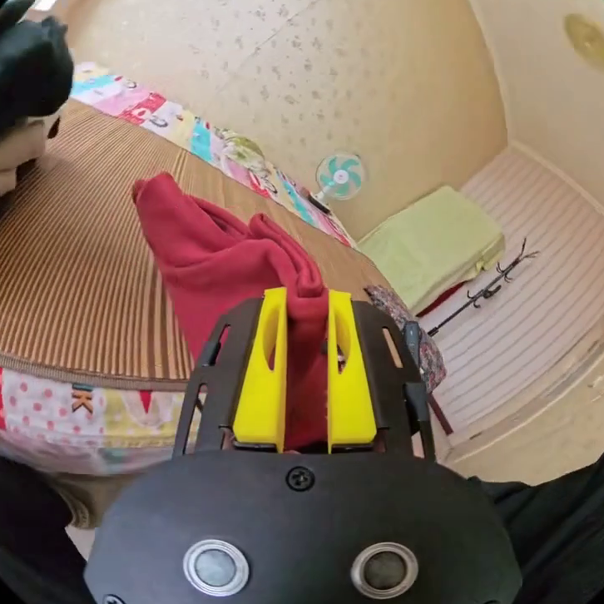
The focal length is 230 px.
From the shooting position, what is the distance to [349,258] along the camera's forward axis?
1156 mm

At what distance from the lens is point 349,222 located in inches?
85.98

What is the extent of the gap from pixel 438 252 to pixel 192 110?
226.4 cm

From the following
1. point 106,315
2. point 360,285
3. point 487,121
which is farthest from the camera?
point 487,121

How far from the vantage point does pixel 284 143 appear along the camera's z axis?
56.43 inches

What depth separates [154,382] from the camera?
20.4cm

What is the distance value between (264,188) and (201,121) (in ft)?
2.22

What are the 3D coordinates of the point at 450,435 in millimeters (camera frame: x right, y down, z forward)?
(1564, 1435, 1949)

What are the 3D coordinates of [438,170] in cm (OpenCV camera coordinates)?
(139.3, -134.0, 192.0)

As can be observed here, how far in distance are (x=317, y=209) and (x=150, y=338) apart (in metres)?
1.49

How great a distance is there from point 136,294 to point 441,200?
262.7 centimetres

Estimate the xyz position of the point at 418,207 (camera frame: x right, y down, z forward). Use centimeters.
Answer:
(120.4, -98.1, 213.7)

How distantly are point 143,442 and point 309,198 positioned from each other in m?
1.67

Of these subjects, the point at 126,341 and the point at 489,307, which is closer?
the point at 126,341

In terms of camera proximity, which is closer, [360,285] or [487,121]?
[360,285]

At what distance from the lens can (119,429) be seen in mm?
155

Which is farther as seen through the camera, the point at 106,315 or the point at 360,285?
the point at 360,285

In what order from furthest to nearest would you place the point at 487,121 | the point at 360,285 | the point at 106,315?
1. the point at 487,121
2. the point at 360,285
3. the point at 106,315

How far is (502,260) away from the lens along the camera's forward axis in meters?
1.82

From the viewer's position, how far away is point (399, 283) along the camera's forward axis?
6.882 feet

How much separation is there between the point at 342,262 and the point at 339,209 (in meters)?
1.24

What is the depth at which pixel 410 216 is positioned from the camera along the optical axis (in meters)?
2.16

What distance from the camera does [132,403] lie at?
178 mm
